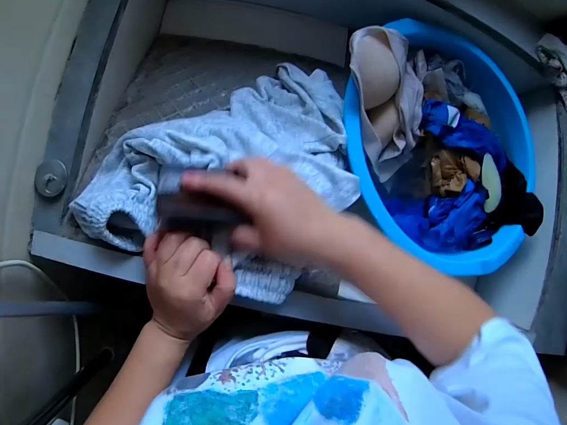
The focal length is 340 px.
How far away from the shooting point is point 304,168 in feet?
1.28

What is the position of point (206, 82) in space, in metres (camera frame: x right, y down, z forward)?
(-0.109, -0.202, 0.486)

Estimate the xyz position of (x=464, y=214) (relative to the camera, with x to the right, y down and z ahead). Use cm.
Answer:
(28.5, -0.4, 47.4)

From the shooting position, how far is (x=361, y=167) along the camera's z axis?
42.7 centimetres

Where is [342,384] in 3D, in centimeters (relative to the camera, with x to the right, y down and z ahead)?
(5.2, 12.9, 23.8)

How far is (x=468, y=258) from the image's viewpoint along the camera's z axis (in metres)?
0.46

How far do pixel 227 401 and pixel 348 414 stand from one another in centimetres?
9.7

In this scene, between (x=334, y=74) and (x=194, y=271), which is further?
(x=334, y=74)

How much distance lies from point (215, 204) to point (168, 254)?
65 millimetres

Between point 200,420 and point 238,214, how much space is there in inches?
7.26

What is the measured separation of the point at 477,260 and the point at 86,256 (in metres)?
0.55

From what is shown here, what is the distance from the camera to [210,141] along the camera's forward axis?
354 mm

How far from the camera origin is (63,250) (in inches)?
13.16

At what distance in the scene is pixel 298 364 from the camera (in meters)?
0.29

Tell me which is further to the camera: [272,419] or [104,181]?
[104,181]

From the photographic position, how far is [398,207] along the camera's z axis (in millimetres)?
468

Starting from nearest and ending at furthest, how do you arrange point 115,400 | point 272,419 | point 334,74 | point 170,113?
point 272,419, point 115,400, point 170,113, point 334,74

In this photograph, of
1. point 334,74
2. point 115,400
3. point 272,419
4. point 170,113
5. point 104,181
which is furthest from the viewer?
point 334,74

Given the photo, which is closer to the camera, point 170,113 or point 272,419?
point 272,419

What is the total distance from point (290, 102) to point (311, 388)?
36.3cm

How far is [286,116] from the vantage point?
0.46 meters

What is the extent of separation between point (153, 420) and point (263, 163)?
25.1 centimetres

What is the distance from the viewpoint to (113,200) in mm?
313
